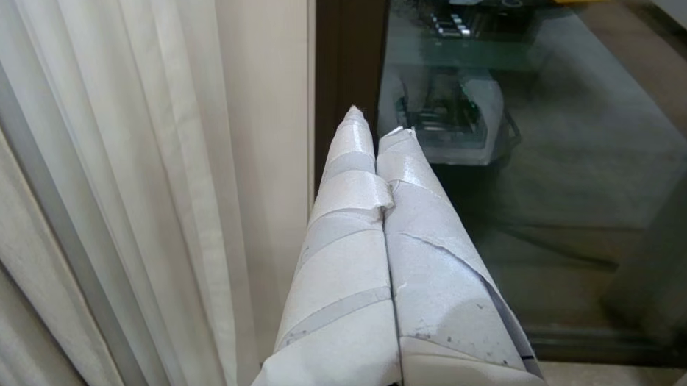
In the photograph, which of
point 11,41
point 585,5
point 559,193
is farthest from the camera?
point 559,193

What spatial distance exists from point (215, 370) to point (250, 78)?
54.6cm

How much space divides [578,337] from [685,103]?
708mm

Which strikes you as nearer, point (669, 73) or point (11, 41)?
point (11, 41)

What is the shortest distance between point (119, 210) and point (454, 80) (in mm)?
528

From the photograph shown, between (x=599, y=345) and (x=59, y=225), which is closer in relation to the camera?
(x=59, y=225)

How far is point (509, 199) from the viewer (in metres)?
0.942

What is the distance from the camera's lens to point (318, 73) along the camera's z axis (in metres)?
0.721

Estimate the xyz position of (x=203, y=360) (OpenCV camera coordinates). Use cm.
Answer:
(-24.2, 29.1, 81.8)

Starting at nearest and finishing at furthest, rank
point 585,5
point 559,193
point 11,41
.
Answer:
point 11,41
point 585,5
point 559,193

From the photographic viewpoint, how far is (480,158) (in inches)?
34.34

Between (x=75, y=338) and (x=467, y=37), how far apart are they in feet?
2.483

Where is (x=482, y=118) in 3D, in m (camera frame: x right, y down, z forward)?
(0.236, -0.126, 0.811)

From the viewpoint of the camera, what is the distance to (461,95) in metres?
0.779

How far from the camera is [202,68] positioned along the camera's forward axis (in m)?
0.549

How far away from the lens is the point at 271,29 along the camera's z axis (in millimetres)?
590

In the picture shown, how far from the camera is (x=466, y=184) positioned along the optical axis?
0.914 m

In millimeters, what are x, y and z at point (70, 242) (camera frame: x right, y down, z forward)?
(-361, 66, 618)

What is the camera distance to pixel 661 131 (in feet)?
2.714

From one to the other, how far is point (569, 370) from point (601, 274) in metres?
0.300

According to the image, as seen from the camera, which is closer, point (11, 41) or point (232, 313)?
point (11, 41)

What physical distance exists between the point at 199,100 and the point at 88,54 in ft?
0.502

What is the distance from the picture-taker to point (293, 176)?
0.762m
